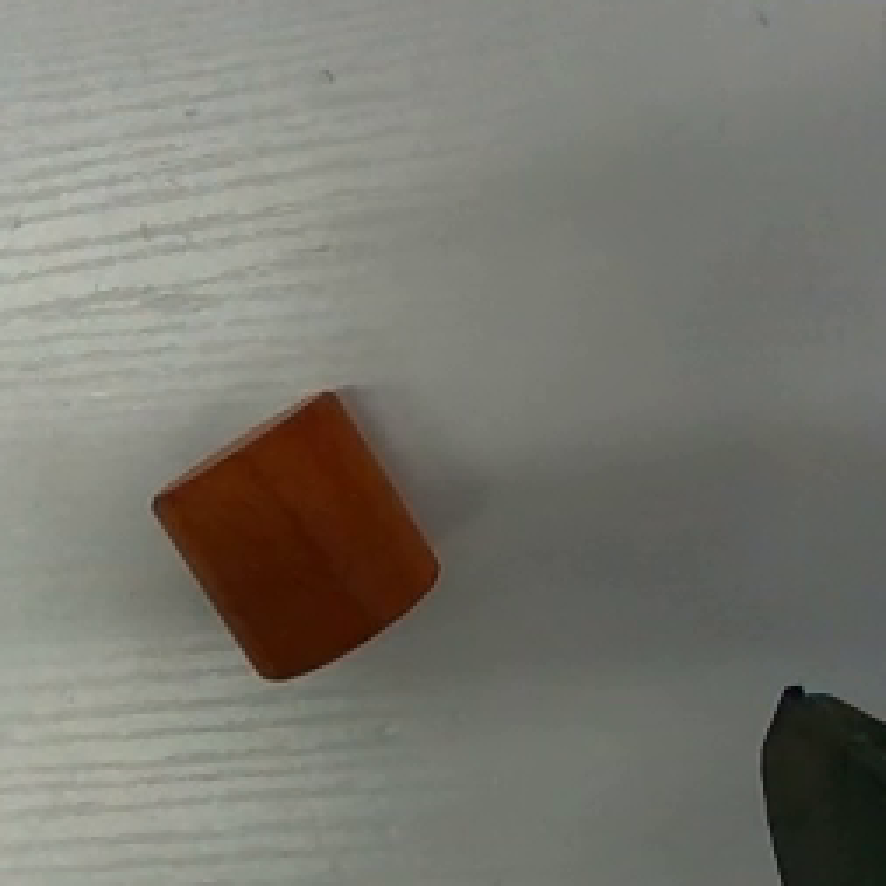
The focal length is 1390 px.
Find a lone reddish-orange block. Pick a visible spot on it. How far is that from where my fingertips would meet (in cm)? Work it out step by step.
Where the fingertips would meet: at (345, 723), depth ≈ 14.9 cm
Lone reddish-orange block: at (295, 541), depth ≈ 17.6 cm
Forward = object depth − fingertip depth = 17.6 − 14.9 = 2.7 cm
Right of the fingertips ≈ -0.6 cm
Down from the fingertips ≈ -1.9 cm
Distance = √(forward² + right² + down²) = √(2.7² + (-0.6)² + (-1.9)²) = 3.4 cm
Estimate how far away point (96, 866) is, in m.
0.214
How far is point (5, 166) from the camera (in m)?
0.195
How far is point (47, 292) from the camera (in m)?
0.198
